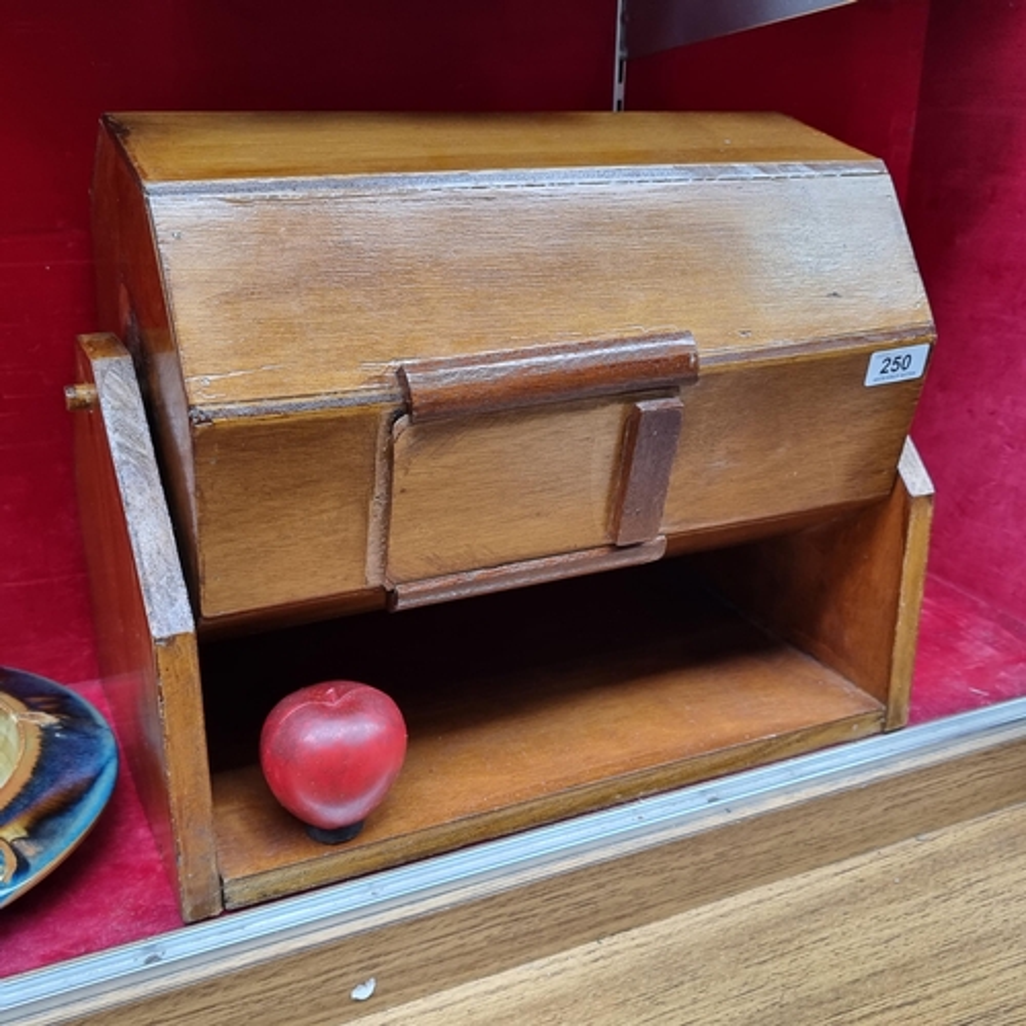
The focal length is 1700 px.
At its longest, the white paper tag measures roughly 1.4in.
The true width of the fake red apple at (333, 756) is 2.8in.
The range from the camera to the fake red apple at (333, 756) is 34.0in.
